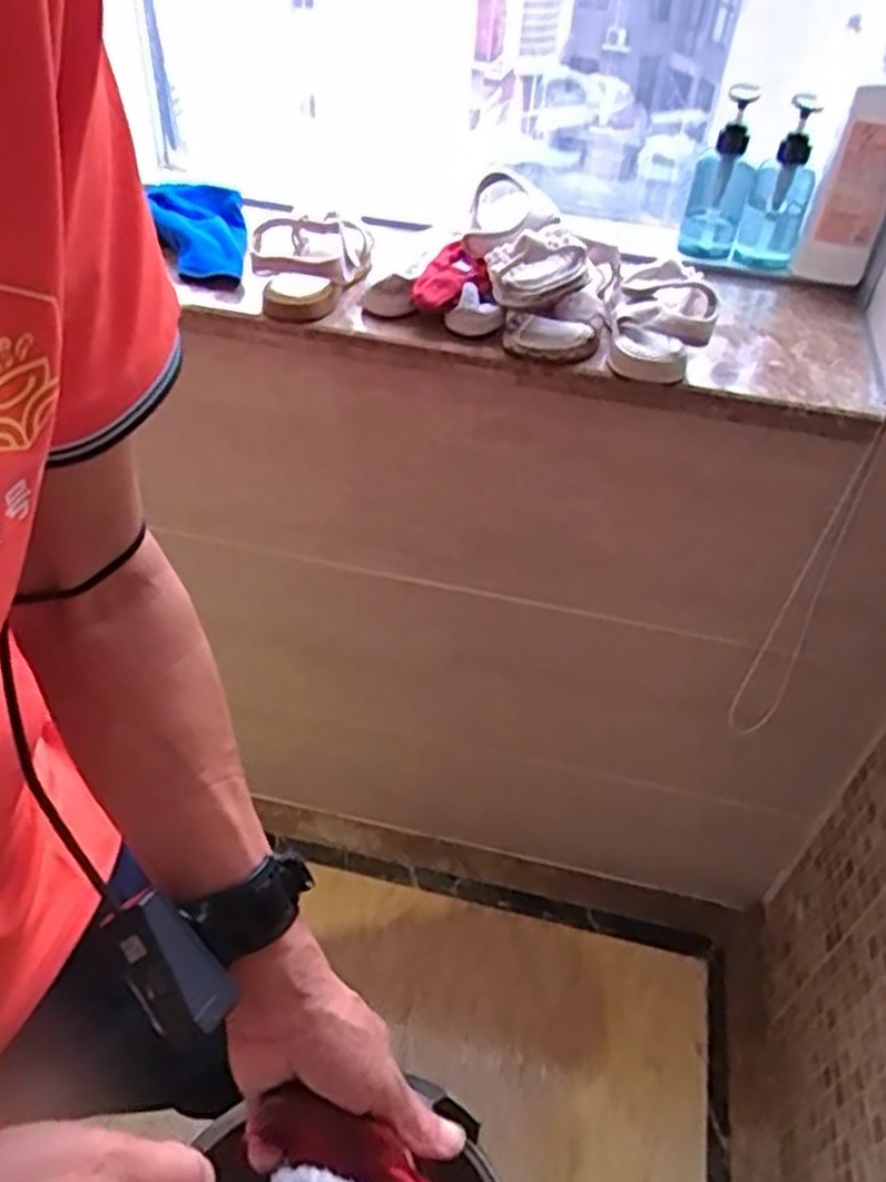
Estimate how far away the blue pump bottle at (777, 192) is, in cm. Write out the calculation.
Edge pixels: (811, 93), (756, 268)
True size ~ 17.1 cm
Size in the image = sqrt((811 - 756)**2 + (268 - 93)**2) = 183 px
Focal length ~ 850 px
Distance = focal length * true size / size in the image = 850 * 17.1 / 183 = 79.4 cm
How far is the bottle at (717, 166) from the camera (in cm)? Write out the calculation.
Edge pixels: (746, 83), (702, 259)
True size ~ 17.5 cm
Size in the image = sqrt((746 - 702)**2 + (259 - 83)**2) = 181 px
Distance = focal length * true size / size in the image = 850 * 17.5 / 181 = 82.2 cm
